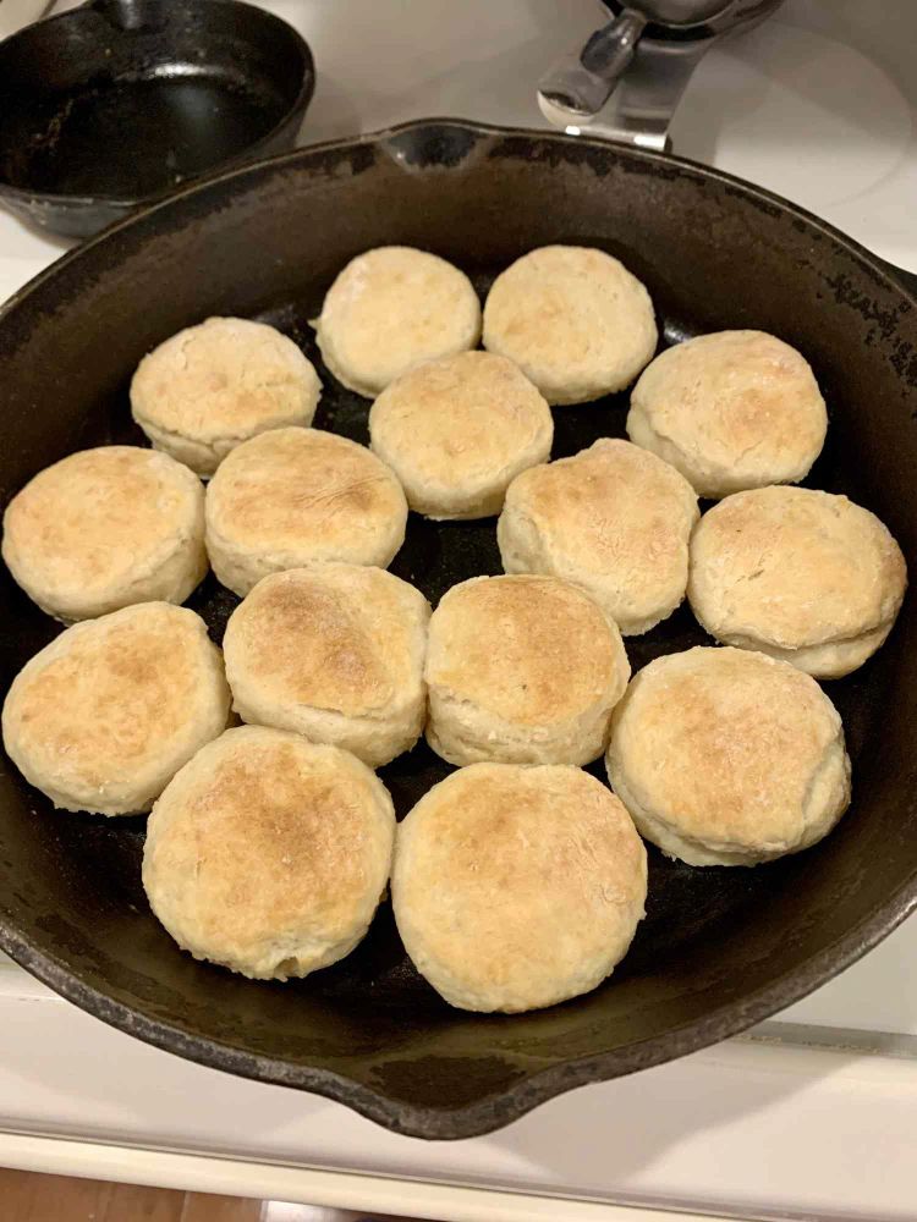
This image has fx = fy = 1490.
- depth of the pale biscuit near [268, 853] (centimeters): 36.3
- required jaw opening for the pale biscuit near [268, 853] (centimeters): 6.3
